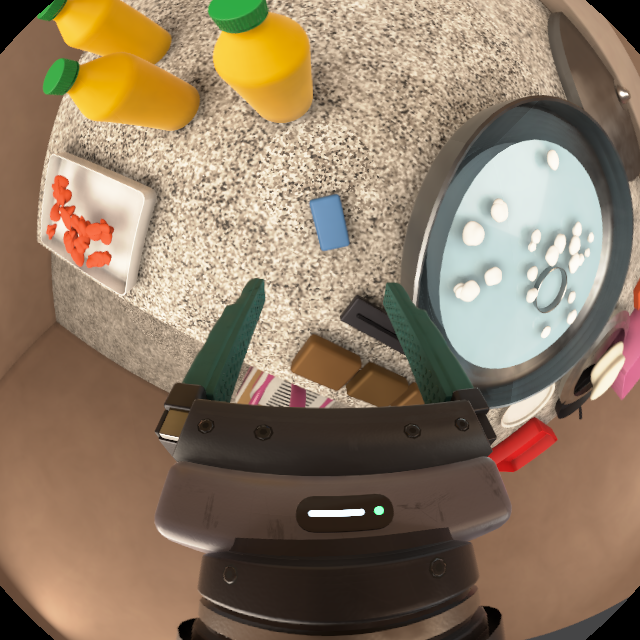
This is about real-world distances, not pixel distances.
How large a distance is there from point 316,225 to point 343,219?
4.4cm

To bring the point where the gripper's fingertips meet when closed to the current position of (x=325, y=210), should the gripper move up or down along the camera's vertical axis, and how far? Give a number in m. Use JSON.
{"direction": "up", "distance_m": 0.153}

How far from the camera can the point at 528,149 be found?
0.234 metres

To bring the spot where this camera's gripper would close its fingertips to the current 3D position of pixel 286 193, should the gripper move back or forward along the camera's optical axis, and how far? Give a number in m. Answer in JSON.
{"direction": "forward", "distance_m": 0.205}

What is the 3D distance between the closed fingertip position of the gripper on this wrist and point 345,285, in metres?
0.303

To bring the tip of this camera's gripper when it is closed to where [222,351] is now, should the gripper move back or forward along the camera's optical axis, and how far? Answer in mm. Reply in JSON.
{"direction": "back", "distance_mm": 71}

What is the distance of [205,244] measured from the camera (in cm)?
41.3

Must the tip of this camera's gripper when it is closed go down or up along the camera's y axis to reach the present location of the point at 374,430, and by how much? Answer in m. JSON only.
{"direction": "down", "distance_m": 0.047}

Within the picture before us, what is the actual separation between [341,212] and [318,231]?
48mm

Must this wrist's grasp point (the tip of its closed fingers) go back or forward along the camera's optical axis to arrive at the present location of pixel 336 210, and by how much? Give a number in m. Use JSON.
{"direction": "forward", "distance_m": 0.202}

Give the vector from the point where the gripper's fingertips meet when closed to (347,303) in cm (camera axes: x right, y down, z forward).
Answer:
(5.0, -1.2, 31.7)

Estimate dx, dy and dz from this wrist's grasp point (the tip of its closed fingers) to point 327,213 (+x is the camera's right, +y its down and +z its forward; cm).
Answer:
(0.8, -14.8, 20.4)

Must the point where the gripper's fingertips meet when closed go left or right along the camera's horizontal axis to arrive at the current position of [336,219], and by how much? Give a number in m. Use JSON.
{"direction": "right", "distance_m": 0.023}

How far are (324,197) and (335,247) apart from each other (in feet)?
0.280

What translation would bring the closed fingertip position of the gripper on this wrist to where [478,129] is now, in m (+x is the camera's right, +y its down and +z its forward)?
(0.179, -0.200, 0.021)

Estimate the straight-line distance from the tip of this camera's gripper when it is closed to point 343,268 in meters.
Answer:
0.290

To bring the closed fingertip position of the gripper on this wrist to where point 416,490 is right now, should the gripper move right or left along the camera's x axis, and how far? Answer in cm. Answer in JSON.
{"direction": "right", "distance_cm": 1.7}

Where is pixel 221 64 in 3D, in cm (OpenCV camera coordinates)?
(-8.5, -22.0, 12.2)

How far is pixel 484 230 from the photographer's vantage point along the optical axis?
31.7 centimetres

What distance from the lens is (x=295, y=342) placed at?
534mm
